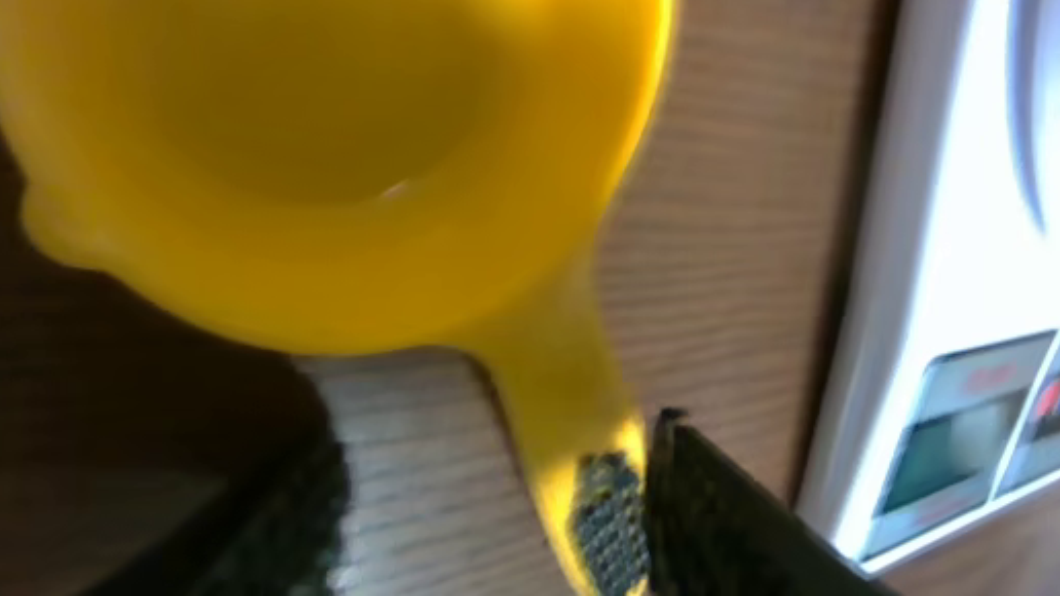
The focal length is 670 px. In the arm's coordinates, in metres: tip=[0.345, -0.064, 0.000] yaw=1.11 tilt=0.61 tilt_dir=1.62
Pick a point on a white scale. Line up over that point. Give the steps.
White scale: at (999, 286)
Where the gripper would land: (447, 425)
Offset right in the image ≈ 0.127 m
Offset up in the image ≈ 0.012 m
Image right, in the arm's axes = (cos(yaw), sin(yaw)) = (cos(1.11), sin(1.11)) = (0.445, 0.896)
Image up, in the arm's axes = (-sin(yaw), cos(yaw)) = (-0.896, 0.445)
Move = offset right × image right + offset up × image up = 0.127 × (0.445, 0.896) + 0.012 × (-0.896, 0.445) = (0.046, 0.119) m
New position = tip + move = (0.345, -0.064) + (0.046, 0.119) = (0.391, 0.055) m
Length of the move = √(0.046² + 0.119²) = 0.128 m
Already lined up (within 0.02 m)? 0.128 ≥ 0.02, so no
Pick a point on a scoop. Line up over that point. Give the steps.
Scoop: at (323, 50)
Where the gripper would land: (447, 425)
Offset right in the image ≈ -0.020 m
Offset up in the image ≈ 0.057 m
Image right, in the arm's axes = (cos(yaw), sin(yaw)) = (cos(1.11), sin(1.11)) = (0.445, 0.896)
Image up, in the arm's axes = (-sin(yaw), cos(yaw)) = (-0.896, 0.445)
Move = offset right × image right + offset up × image up = -0.020 × (0.445, 0.896) + 0.057 × (-0.896, 0.445) = (-0.060, 0.007) m
New position = tip + move = (0.345, -0.064) + (-0.060, 0.007) = (0.285, -0.057) m
Length of the move = √((-0.060)² + 0.007²) = 0.060 m
Already lined up (within 0.02 m)? 0.060 ≥ 0.02, so no
